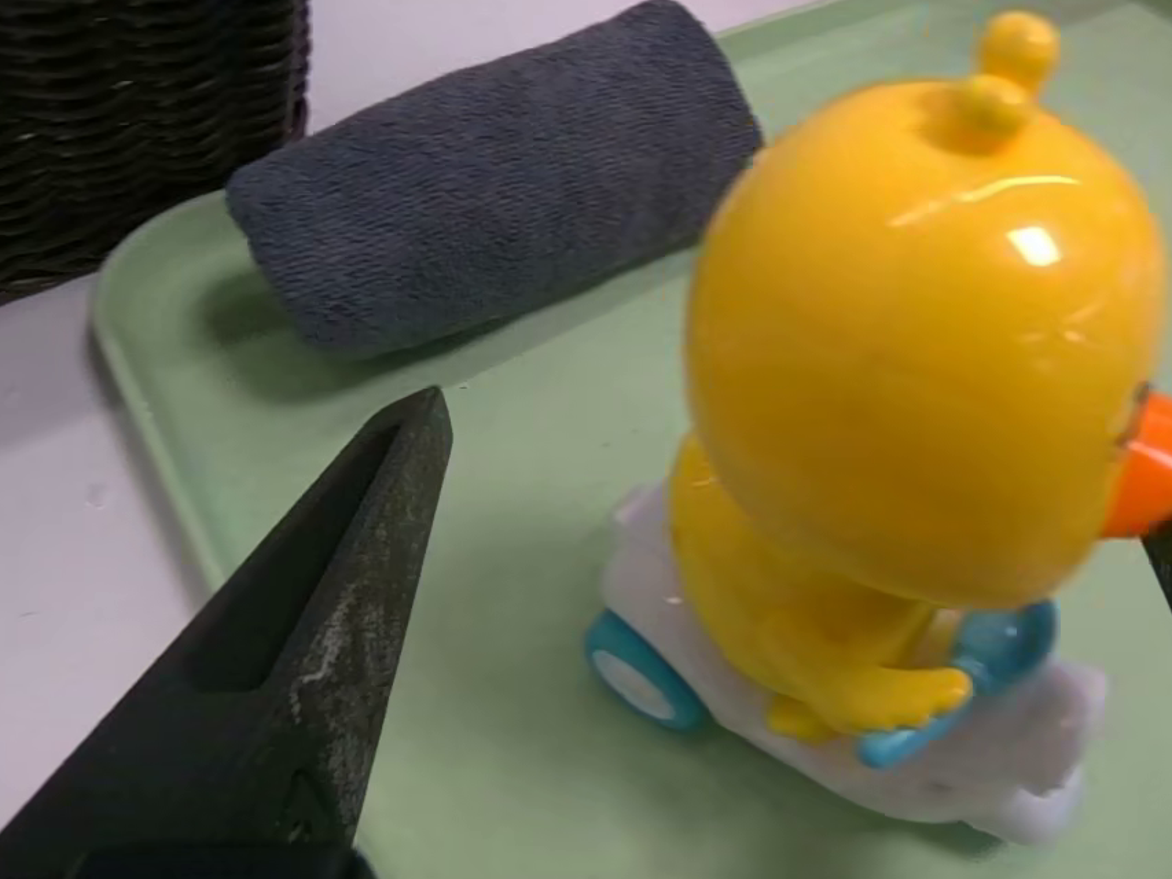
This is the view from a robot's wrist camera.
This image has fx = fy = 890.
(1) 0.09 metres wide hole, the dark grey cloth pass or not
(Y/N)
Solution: Y
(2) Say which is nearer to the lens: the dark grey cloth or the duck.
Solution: duck
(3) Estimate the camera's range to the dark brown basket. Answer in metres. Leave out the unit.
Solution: 0.174
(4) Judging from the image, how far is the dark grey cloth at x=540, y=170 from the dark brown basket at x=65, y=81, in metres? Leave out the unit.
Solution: 0.094
